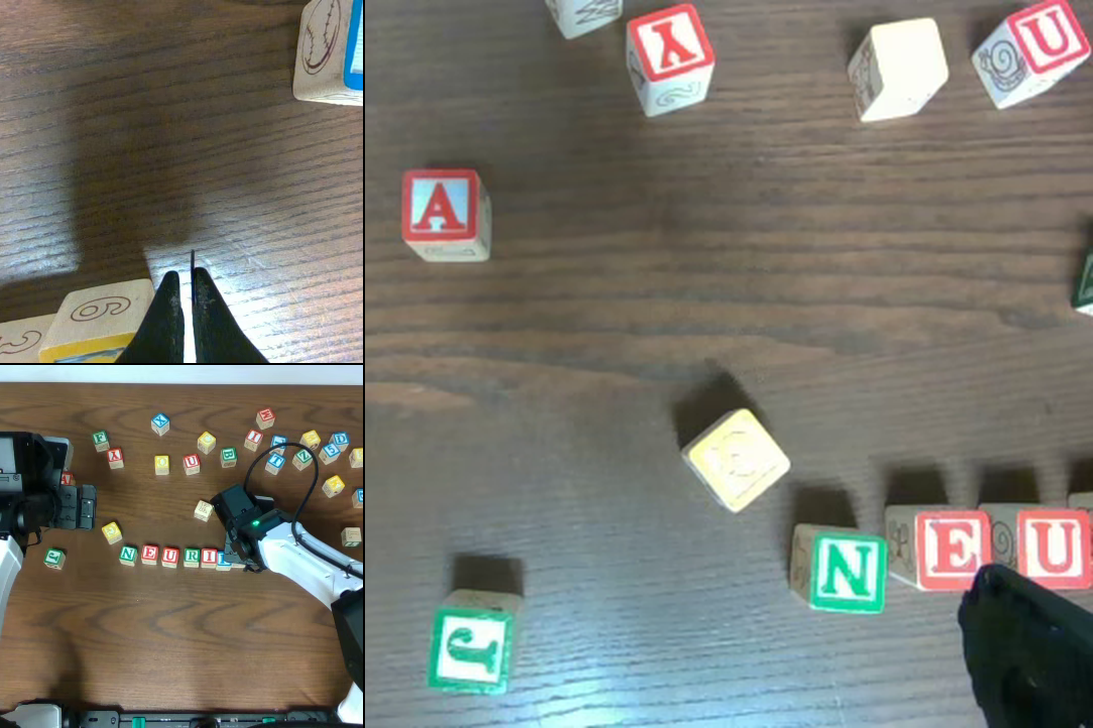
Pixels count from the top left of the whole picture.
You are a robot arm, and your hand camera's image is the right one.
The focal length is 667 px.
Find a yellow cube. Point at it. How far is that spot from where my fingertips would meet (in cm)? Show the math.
Where the fingertips would meet: at (637, 604), depth ≈ 9.5 cm
Yellow cube: at (736, 459), depth ≈ 26.1 cm
Forward = object depth - fingertip depth = 26.1 - 9.5 = 16.6 cm
Right of the fingertips ≈ 3.7 cm
Down from the fingertips ≈ 0.1 cm
Distance = √(forward² + right² + down²) = √(16.6² + 3.7² + 0.1²) = 17.0 cm
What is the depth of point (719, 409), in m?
0.293
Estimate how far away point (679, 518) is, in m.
0.287
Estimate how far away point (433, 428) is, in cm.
28.7
